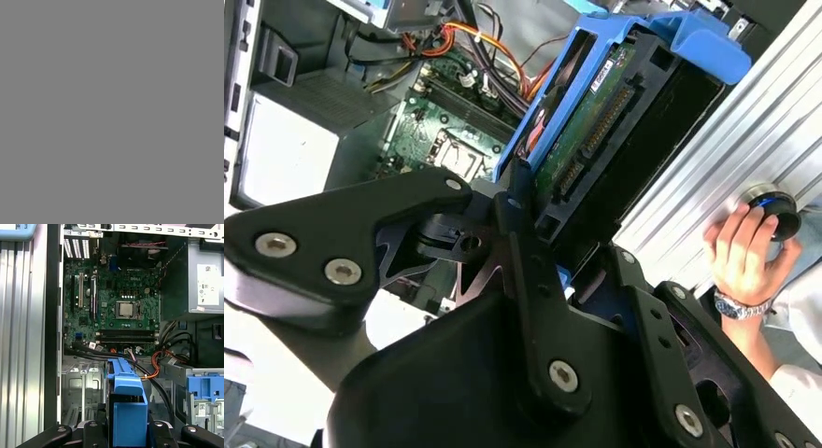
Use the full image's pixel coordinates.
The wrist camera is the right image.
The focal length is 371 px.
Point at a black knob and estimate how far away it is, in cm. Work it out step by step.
Position in the image: (774, 206)
Edges: (757, 184), (794, 234)
Size in the image = sqrt((794 - 757)^2 + (234 - 184)^2) = 62 px
Actual size: about 7.6 cm
Depth = focal length * actual size / size in the image = 371 * 7.6 / 62 = 45.5 cm
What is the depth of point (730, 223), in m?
0.471
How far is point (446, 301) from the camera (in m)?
0.454
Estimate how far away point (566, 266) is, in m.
0.132
